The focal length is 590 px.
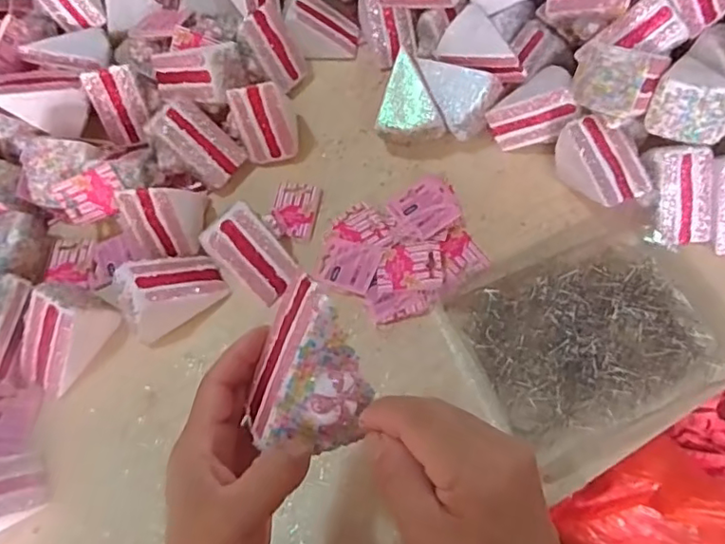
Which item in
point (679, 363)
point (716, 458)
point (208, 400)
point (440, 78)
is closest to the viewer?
point (208, 400)

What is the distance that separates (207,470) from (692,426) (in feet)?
1.906

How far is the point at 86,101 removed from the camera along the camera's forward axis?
62.6 centimetres

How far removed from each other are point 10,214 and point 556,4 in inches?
22.53

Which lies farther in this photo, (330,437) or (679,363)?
(679,363)

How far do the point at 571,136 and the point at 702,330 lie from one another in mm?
213

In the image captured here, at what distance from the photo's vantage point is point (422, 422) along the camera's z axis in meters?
0.251

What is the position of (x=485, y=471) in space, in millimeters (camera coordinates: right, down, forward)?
(48, 78, 233)

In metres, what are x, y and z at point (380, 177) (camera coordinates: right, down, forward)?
(0.019, -0.101, 0.629)

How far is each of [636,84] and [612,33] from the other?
0.104 metres

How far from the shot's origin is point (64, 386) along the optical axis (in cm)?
54.7

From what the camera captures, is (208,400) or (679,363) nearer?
(208,400)

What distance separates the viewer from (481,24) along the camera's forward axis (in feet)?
1.938

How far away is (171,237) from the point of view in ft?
1.858

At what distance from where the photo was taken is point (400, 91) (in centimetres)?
59.2

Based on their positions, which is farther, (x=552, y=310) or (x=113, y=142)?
(x=113, y=142)

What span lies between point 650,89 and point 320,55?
14.60 inches

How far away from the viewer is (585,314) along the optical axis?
0.529 meters

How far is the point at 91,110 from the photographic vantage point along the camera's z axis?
0.637 meters

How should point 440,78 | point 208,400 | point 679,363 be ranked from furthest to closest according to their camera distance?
point 440,78
point 679,363
point 208,400

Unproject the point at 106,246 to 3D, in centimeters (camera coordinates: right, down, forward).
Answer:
(-26.0, -2.6, 61.5)

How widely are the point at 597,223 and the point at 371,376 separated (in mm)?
269

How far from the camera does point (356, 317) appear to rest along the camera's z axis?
0.555m
